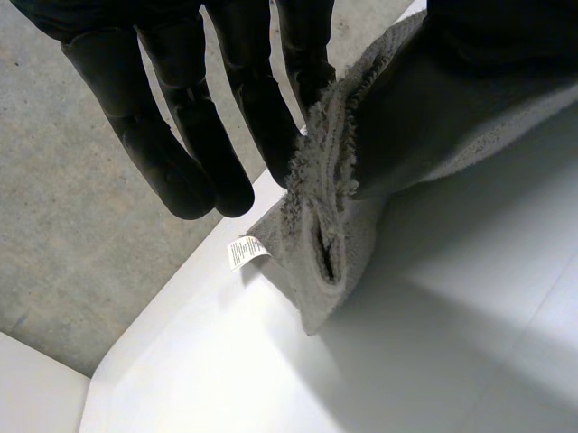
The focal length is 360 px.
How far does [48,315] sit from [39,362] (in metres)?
0.07

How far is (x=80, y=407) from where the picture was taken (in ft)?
1.64

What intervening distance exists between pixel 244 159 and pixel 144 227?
8.29 inches

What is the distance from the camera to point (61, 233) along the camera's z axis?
1.811 ft

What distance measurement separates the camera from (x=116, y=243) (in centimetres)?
58.5

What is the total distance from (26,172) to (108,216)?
12.7cm

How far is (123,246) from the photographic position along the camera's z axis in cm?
58.9

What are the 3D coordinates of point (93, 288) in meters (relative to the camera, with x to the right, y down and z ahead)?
(-0.324, 0.114, 0.581)

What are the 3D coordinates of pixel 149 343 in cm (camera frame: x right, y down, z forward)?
(-18.8, 16.6, 47.2)

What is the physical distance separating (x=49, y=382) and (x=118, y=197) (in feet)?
0.95

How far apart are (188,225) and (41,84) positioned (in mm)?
301

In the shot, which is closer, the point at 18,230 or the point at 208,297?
the point at 208,297

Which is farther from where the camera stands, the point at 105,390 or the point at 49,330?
the point at 49,330

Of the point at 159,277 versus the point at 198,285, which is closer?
the point at 198,285

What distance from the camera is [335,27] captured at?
2.241 ft

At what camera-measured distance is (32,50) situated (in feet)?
1.66

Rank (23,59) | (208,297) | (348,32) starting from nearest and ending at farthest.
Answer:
(208,297) → (23,59) → (348,32)

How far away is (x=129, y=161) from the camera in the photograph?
575mm

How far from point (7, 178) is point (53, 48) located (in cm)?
20.2

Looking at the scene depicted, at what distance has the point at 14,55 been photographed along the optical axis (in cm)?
49.9

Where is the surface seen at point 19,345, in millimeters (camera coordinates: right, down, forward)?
(-408, 191, 531)

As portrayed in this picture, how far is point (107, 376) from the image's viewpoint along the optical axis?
1.659ft

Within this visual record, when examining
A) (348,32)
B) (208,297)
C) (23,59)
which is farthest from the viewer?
(348,32)
